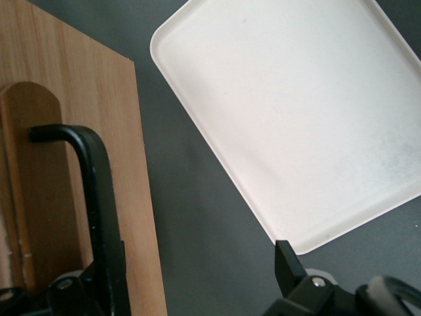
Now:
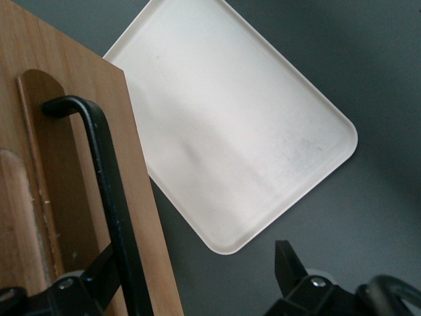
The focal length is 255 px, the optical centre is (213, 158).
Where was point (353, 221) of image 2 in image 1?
out of view
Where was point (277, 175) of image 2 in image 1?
[367, 179]
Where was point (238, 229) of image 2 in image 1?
[309, 230]
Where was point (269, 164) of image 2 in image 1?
[359, 165]
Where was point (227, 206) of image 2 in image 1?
[301, 204]
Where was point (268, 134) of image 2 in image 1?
[364, 132]
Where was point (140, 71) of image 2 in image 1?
[221, 35]
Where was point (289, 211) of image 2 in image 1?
[371, 220]
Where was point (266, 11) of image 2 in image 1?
out of view
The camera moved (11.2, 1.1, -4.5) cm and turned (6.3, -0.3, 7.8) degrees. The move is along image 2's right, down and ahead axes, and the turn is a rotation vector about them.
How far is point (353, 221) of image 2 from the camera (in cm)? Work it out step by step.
In image 1: out of view, so can't triangulate
Depth by eye ≈ 34.5 cm
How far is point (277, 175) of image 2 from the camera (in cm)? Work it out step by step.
In image 1: (367, 179)
Lens distortion: small
With the camera's turn undone = (367, 179) rotated by (-6.3, 0.3, -7.8) degrees = (374, 186)
Disparity in x = 374 - 277 = 97 px
Pixels from centre = 374 - 213 = 161 px
Depth = (focal length · move right - pixels from centre · move ahead) / disparity = (255 · 11.2 - 161 · (-4.5)) / 97 = (2856 - (-724.5)) / 97 = 3580.5 / 97 = 36.9 cm
